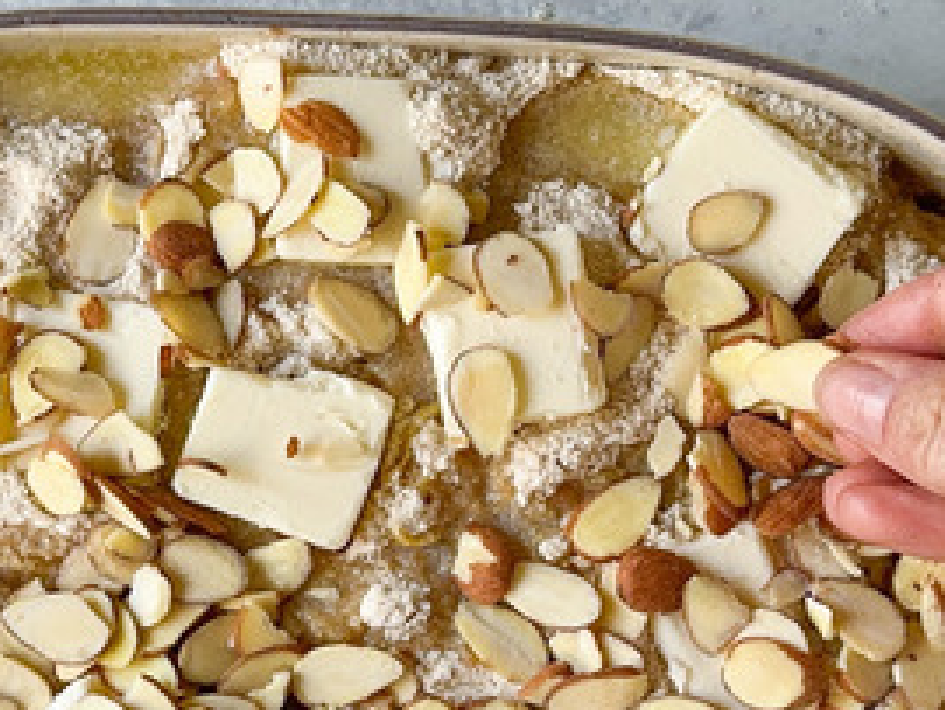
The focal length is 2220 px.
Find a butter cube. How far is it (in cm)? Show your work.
Location: (761, 173)
Edges: (659, 169), (852, 225)
Apparent size = √((852 − 659)² + (225 − 169)²) = 201 px
Physical size ≈ 3.7 cm
Distance from the camera = focal length × physical size ÷ apparent size = 2220 × 3.7 ÷ 201 = 40.9 cm
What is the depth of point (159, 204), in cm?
40.8
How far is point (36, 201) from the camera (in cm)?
40.9
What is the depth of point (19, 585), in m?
0.426
